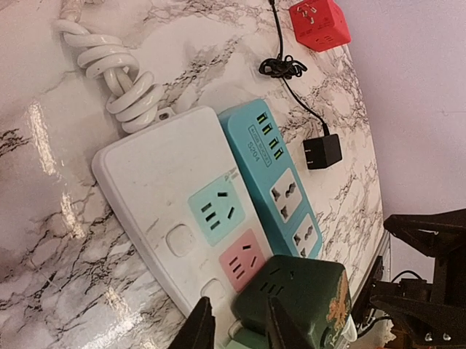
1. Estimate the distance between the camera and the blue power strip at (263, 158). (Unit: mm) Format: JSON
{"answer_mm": 177}
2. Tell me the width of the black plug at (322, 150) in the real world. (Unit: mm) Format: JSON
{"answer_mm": 34}
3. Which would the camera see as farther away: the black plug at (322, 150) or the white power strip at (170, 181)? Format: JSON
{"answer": "black plug"}
